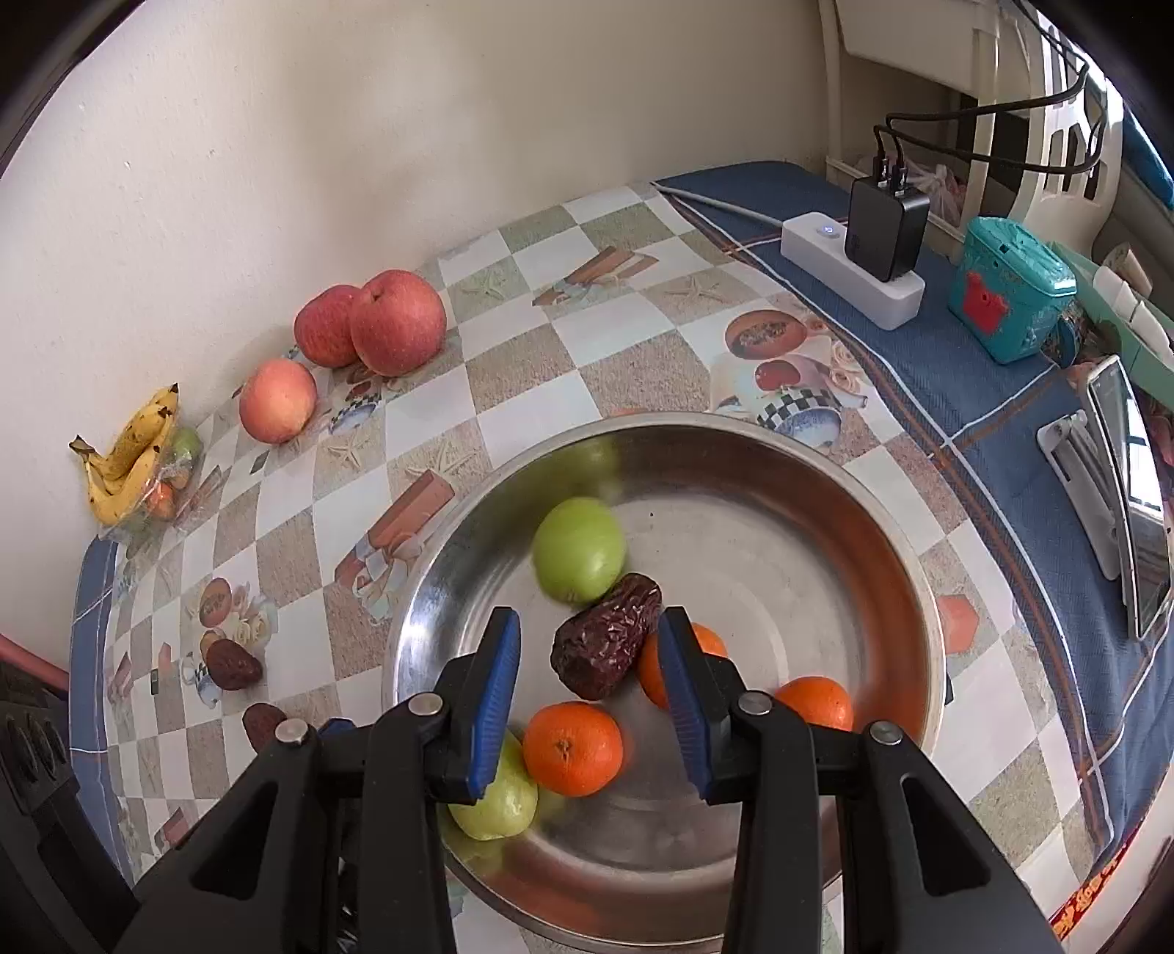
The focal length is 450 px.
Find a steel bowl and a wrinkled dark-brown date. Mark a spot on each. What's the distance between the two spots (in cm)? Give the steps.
Steel bowl: at (752, 531), depth ≈ 19.4 cm
Wrinkled dark-brown date: at (596, 643), depth ≈ 15.6 cm
Gap in the image plane ≈ 8.1 cm
Depth gap = 19.4 − 15.6 = 3.8 cm
Distance = √(gap in the image plane² + depth gap²) = √(8.1² + 3.8²) = 8.9 cm
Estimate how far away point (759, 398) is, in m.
0.221
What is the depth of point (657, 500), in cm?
21.2
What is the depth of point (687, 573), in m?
0.196
